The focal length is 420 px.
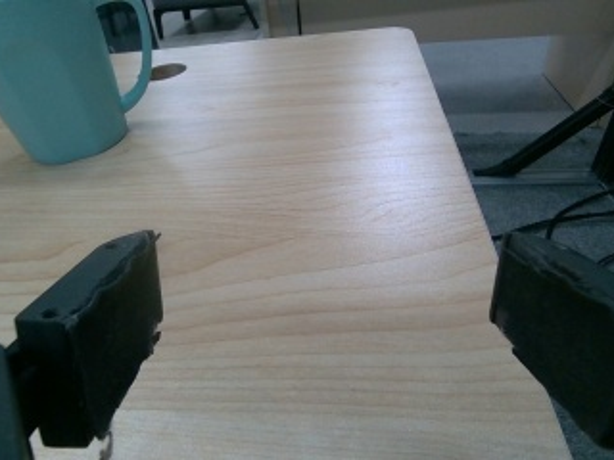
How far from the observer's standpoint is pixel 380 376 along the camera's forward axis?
13.8 centimetres

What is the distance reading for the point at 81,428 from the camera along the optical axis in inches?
2.58

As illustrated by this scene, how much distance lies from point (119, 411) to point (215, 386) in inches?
1.26

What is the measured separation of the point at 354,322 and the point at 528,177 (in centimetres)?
135.4

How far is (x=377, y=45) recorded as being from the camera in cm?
40.5

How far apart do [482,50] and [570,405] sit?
254.9cm

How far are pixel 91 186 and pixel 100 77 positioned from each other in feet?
0.242

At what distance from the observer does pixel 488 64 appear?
2.094m

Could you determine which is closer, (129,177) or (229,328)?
(229,328)

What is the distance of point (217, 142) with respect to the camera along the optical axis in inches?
11.00

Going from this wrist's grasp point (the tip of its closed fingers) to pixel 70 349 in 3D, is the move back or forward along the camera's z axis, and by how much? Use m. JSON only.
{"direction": "back", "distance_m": 0.051}

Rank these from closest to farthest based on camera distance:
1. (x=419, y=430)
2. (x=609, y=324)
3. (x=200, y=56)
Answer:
(x=609, y=324) → (x=419, y=430) → (x=200, y=56)

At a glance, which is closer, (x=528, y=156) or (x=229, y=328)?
(x=229, y=328)

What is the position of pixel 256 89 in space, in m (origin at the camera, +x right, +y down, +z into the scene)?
(-0.043, -0.119, 0.349)

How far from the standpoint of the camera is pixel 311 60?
1.287ft

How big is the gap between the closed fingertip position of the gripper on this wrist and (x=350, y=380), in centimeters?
5.1

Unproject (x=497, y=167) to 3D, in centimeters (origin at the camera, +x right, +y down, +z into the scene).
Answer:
(59.4, -19.4, 131.6)

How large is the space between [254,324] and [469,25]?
149.9 centimetres

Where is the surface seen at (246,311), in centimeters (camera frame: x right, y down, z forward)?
(-2.4, 3.2, 16.4)

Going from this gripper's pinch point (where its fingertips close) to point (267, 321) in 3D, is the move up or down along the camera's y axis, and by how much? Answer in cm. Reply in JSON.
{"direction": "down", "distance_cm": 2.9}

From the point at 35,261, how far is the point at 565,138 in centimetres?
136.1

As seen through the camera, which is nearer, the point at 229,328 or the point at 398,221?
the point at 229,328

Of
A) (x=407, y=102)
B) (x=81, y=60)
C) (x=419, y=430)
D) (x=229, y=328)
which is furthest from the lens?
(x=407, y=102)

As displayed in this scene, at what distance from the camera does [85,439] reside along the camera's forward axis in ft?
0.218

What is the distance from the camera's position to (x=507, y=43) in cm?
229.0

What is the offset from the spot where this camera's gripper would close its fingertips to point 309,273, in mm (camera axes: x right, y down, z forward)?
(-4, 12, 65)

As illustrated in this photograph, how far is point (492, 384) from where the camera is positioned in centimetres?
13.3
